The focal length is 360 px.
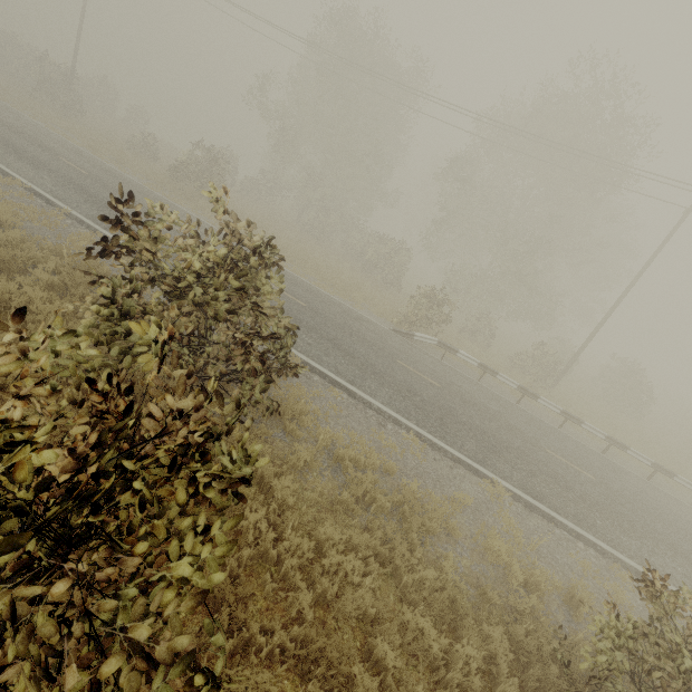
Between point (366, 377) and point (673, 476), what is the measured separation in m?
14.3

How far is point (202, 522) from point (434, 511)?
19.9ft

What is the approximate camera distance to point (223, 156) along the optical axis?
23195mm

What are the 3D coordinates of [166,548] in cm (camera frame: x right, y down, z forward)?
(-113, 128, 224)

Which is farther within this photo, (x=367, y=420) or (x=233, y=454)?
(x=367, y=420)

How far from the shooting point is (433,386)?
12555mm

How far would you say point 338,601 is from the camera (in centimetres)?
469

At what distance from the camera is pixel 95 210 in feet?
41.2

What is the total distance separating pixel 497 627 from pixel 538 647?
3.66 feet

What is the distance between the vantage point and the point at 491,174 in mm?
27829

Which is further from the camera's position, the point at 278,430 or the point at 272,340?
the point at 278,430

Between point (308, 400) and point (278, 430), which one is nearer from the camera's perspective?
point (278, 430)

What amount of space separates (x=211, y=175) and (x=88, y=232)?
13390 mm

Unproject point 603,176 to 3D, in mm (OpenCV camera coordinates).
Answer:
(15801, -10381, 22099)

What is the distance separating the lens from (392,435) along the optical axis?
9.05 meters

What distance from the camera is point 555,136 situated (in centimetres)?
2336

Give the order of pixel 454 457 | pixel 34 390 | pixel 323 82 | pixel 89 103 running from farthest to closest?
pixel 89 103 → pixel 323 82 → pixel 454 457 → pixel 34 390

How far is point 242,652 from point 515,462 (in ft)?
28.9

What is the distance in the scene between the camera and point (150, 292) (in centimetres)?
963

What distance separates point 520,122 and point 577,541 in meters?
27.4

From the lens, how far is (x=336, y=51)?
23504 millimetres

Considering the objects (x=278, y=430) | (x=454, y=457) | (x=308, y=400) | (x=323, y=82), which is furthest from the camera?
(x=323, y=82)
